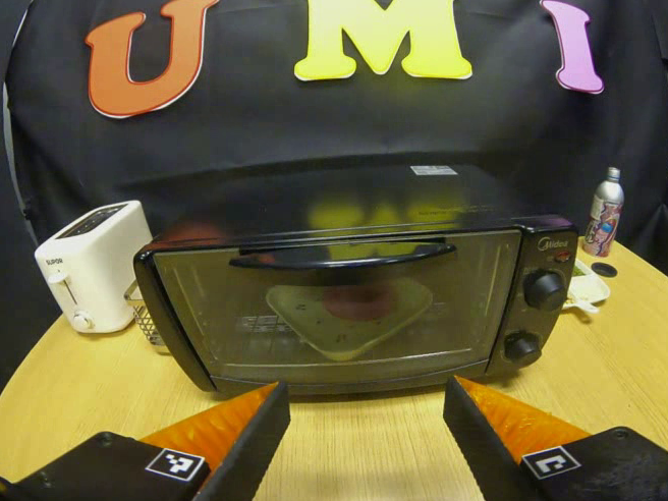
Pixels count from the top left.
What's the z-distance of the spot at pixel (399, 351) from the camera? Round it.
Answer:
The camera is 24 cm from the spot at pixel (399, 351).
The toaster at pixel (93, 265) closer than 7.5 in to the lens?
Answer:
nope
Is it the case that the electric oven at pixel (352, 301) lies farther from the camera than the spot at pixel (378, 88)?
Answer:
nope
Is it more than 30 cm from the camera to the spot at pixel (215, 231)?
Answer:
nope
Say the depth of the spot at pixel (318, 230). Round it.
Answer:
It's roughly 20 cm from the lens.
